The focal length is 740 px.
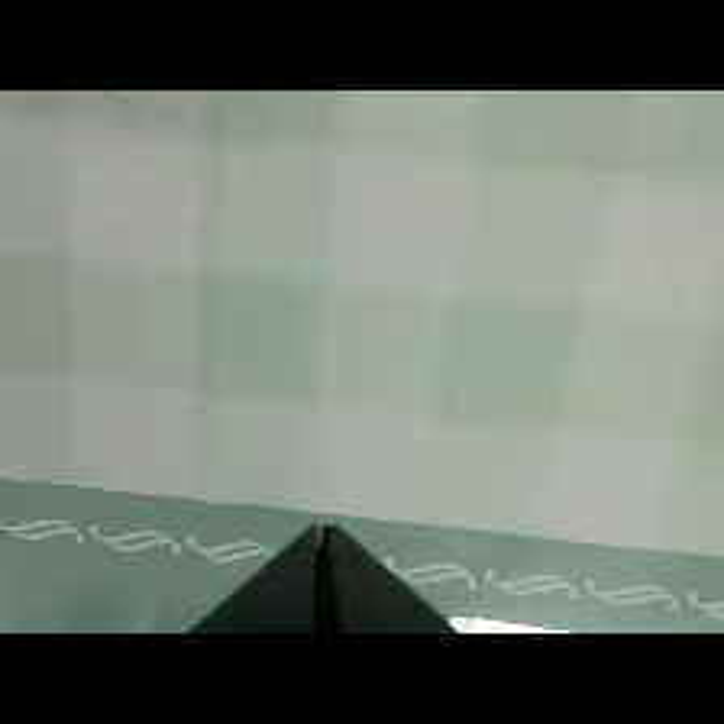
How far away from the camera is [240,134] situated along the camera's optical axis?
0.23 meters

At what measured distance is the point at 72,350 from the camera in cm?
25.4

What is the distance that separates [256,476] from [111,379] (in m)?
0.06

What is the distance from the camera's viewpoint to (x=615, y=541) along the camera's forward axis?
27.0cm

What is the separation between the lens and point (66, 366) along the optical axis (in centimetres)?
25.6

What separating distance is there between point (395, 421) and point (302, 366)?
3.8cm

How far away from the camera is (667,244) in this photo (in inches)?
9.06

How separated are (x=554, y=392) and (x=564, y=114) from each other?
0.288ft

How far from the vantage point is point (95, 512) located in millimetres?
278

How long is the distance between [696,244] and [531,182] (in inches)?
2.17

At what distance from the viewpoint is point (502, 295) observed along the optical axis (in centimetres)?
23.9

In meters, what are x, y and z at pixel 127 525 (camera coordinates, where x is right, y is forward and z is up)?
(-0.070, 0.279, -0.046)

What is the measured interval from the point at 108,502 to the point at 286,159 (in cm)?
14.0

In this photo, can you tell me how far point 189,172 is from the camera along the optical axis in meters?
0.23

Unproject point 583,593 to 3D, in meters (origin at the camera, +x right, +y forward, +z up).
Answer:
(0.101, 0.279, -0.072)

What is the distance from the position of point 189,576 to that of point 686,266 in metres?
0.20

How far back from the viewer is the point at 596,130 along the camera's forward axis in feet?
0.72

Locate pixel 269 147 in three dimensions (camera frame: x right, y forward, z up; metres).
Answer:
(-0.014, 0.227, 0.078)
